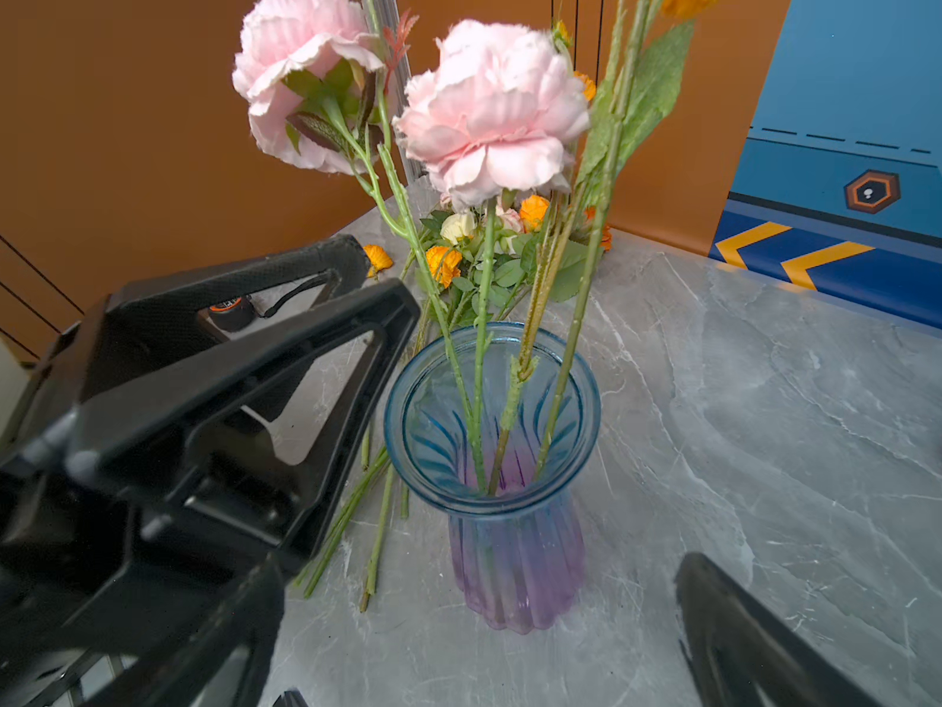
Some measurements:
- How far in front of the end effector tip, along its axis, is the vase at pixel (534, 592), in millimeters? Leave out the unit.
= 108
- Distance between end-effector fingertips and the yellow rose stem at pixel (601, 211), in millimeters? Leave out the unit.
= 135
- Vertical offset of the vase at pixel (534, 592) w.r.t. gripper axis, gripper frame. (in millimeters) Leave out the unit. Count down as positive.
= +173
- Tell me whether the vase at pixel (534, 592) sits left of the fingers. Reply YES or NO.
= NO
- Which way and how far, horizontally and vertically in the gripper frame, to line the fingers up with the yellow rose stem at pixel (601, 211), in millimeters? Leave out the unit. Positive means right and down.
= [+53, -59]
